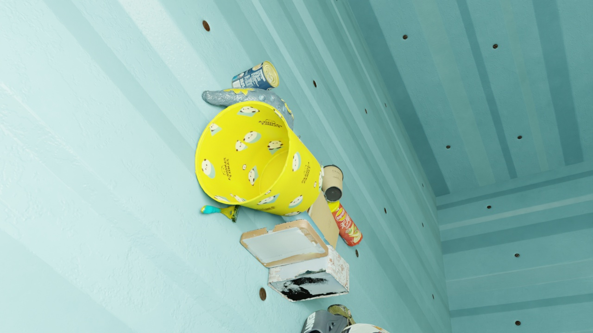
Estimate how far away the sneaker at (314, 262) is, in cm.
122.3
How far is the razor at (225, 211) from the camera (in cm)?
93.1
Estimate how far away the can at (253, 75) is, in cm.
116.4
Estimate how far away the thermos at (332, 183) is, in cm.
144.7
